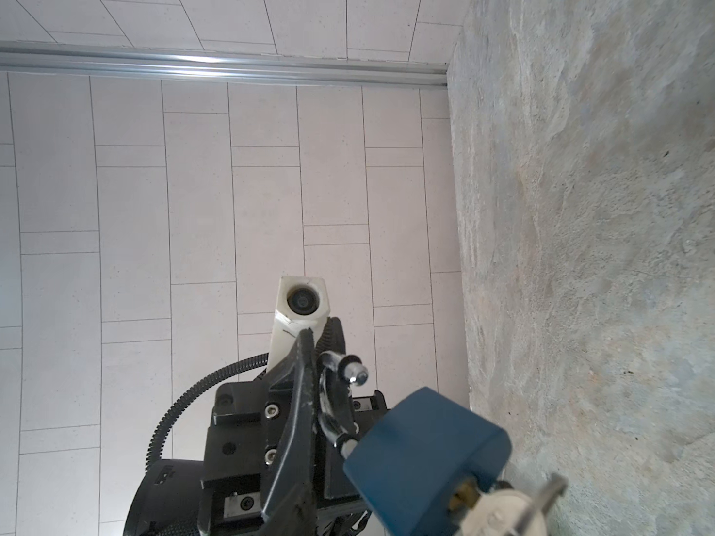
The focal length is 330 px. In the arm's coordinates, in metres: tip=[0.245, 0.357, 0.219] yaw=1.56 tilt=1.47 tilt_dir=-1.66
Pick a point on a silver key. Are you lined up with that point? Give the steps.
Silver key: at (498, 527)
Going straight down, the gripper lands: right of the picture
Offset right in the picture ≈ 0.018 m, after correcting for the viewing angle (in raw pixels, the point is left of the landing spot)
Offset up in the picture ≈ 0.010 m
Picture right, in the arm's axes = (cos(yaw), sin(yaw)) = (cos(1.56), sin(1.56)) = (0.011, 1.000)
Picture up, in the arm's axes = (-sin(yaw), cos(yaw)) = (-1.000, 0.011)
Move = offset right × picture right + offset up × picture up = 0.018 × (0.011, 1.000) + 0.010 × (-1.000, 0.011) = (-0.010, 0.018) m
Goal = tip + move = (0.245, 0.357) + (-0.010, 0.018) = (0.235, 0.375) m
Distance to move = √((-0.010)² + 0.018²) = 0.021 m
Lined up (within 0.02 m)? 0.021 ≥ 0.02, so no
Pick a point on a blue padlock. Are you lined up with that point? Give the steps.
Blue padlock: at (425, 454)
Going straight down, the gripper lands: right of the picture
Offset right in the picture ≈ -0.003 m
Offset up in the picture ≈ 0.012 m
Picture right, in the arm's axes = (cos(yaw), sin(yaw)) = (cos(1.56), sin(1.56)) = (0.011, 1.000)
Picture up, in the arm's axes = (-sin(yaw), cos(yaw)) = (-1.000, 0.011)
Move = offset right × picture right + offset up × picture up = -0.003 × (0.011, 1.000) + 0.012 × (-1.000, 0.011) = (-0.012, -0.003) m
Goal = tip + move = (0.245, 0.357) + (-0.012, -0.003) = (0.233, 0.354) m
Distance to move = √((-0.012)² + (-0.003)²) = 0.012 m
Lined up (within 0.02 m)? 0.012 < 0.02, so yes
